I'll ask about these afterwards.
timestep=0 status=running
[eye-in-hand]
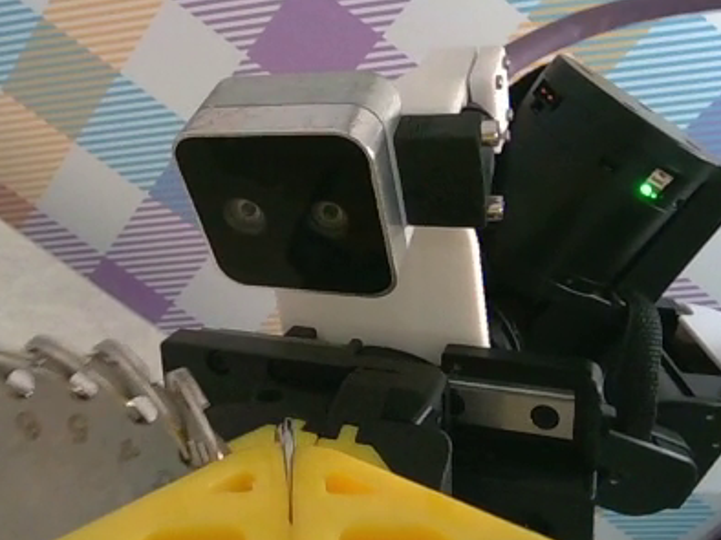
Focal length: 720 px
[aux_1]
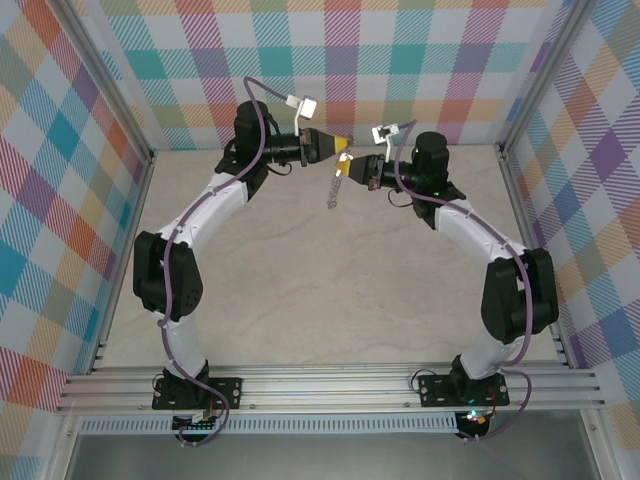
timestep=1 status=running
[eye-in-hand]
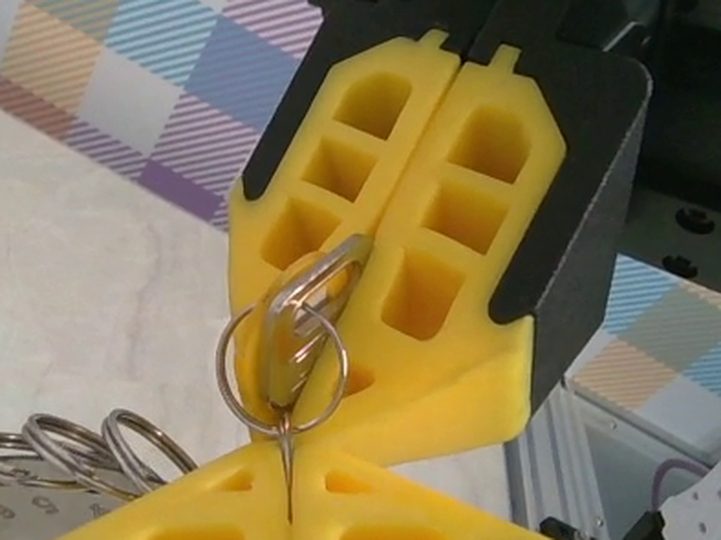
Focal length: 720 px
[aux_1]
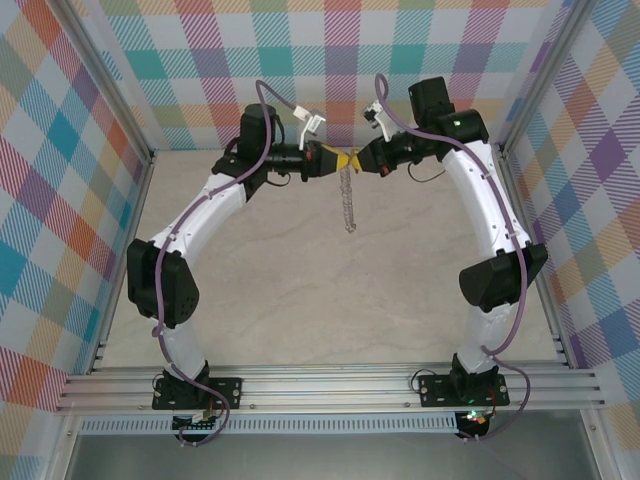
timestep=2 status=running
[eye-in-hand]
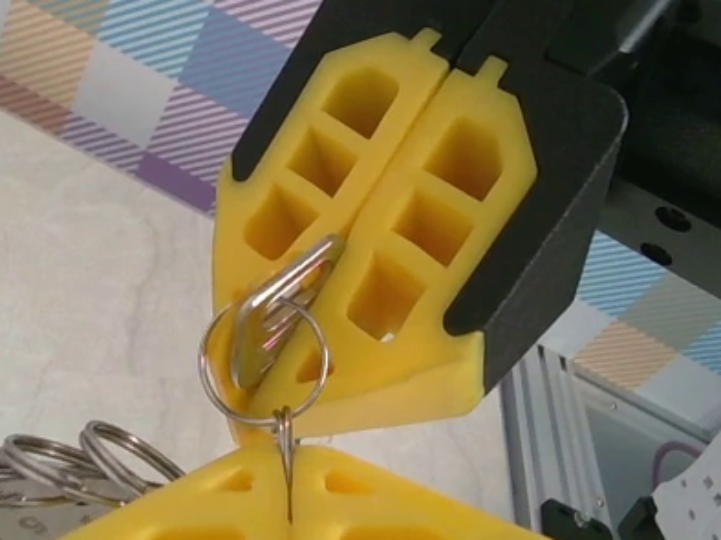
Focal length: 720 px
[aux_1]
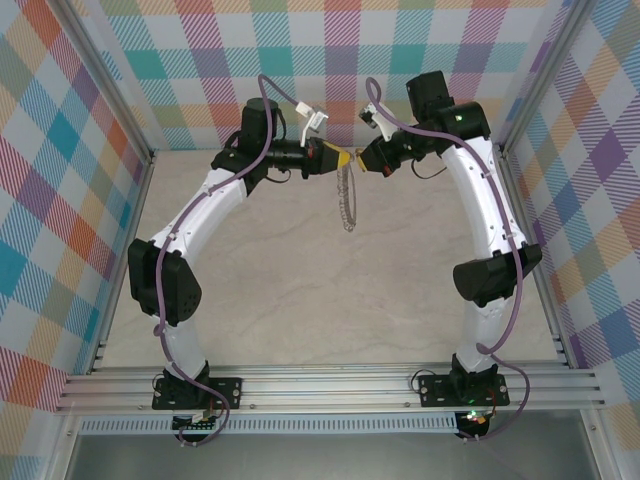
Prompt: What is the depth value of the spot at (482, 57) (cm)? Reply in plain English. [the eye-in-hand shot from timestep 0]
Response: 15.5cm, roughly.

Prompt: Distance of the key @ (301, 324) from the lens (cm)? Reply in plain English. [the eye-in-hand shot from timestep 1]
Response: That's 9.7cm.

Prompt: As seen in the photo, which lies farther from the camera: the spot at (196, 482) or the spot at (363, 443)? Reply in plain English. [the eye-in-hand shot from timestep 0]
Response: The spot at (363, 443), it's more distant.

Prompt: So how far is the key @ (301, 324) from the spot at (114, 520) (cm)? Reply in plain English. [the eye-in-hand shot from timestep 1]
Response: Around 3.5cm, point to point.

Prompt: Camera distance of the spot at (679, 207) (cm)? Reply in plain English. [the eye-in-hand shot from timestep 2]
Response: 13.5cm, roughly.

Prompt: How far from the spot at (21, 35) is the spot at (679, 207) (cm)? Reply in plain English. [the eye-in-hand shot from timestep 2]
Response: That's roughly 68.9cm.

